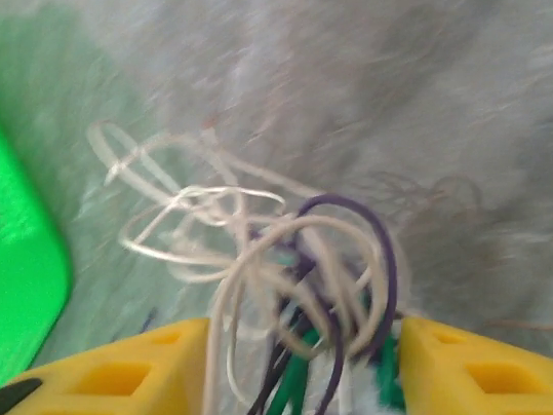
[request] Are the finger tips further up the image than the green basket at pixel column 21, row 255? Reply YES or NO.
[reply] NO
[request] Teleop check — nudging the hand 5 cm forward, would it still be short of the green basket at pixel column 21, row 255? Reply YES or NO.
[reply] YES
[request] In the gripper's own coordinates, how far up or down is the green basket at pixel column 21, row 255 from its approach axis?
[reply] down 5.8 cm
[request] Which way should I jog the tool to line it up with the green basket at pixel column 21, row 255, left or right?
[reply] left
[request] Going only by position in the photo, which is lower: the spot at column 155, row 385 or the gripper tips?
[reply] the spot at column 155, row 385
